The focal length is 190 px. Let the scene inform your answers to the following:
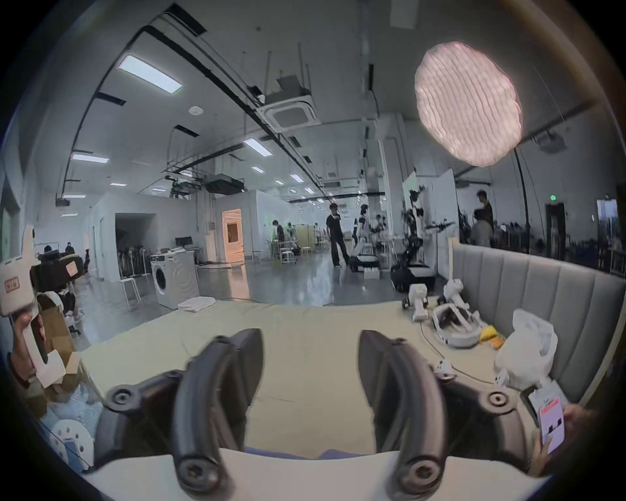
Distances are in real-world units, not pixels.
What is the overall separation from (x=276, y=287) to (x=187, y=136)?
656.6cm

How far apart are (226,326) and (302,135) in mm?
7614

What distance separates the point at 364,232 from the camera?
410.0cm

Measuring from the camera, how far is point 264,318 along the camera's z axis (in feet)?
3.410

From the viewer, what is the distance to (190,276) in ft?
8.279

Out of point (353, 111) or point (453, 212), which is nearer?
point (453, 212)

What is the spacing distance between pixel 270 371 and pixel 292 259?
238.71 inches

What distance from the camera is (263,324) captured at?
3.145 ft

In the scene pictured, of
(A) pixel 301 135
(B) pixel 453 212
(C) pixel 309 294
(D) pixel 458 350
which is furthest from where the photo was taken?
(A) pixel 301 135

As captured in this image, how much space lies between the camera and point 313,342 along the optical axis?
764mm

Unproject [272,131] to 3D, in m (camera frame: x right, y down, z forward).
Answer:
(-1.085, -3.180, 4.227)

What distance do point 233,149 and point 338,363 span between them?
581.1 centimetres

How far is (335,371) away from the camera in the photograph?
1.825ft

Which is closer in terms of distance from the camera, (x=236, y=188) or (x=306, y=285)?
(x=306, y=285)

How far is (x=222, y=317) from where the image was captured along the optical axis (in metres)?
1.033

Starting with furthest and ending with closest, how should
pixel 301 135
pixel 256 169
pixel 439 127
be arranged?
pixel 256 169 > pixel 301 135 > pixel 439 127

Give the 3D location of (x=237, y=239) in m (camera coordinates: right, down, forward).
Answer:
(-3.240, -0.473, 7.531)

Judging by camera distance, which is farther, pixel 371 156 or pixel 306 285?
pixel 371 156

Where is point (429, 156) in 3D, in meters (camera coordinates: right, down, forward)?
(4.421, -3.596, 5.530)

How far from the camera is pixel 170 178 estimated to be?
5302 millimetres

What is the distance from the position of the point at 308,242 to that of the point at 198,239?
15.843 ft

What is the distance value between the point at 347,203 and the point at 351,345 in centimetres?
706.8

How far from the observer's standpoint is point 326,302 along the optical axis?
2.590 m
